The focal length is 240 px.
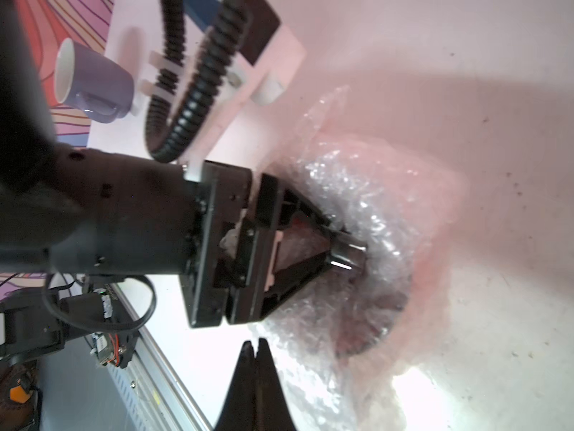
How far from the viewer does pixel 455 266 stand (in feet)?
0.548

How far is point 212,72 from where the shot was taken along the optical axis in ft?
0.247

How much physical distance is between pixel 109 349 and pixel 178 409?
0.161 m

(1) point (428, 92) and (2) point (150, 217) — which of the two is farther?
(1) point (428, 92)

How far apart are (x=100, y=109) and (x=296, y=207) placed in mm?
382

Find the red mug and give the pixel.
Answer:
[361,332]

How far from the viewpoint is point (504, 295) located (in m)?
0.156

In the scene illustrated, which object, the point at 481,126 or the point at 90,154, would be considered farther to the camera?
the point at 481,126

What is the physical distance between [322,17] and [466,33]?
0.363 ft

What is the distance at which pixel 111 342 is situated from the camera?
352mm

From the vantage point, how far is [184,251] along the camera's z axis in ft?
0.377

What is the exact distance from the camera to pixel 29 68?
5.9 centimetres

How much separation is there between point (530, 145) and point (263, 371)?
184mm

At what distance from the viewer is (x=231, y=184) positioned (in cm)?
10.3

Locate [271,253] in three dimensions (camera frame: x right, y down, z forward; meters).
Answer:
(-0.008, 0.017, 0.116)

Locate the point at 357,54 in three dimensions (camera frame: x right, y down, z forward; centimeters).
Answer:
(5.5, -12.0, 20.1)

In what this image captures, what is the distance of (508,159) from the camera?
0.517 feet

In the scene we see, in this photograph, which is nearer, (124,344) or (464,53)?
(464,53)
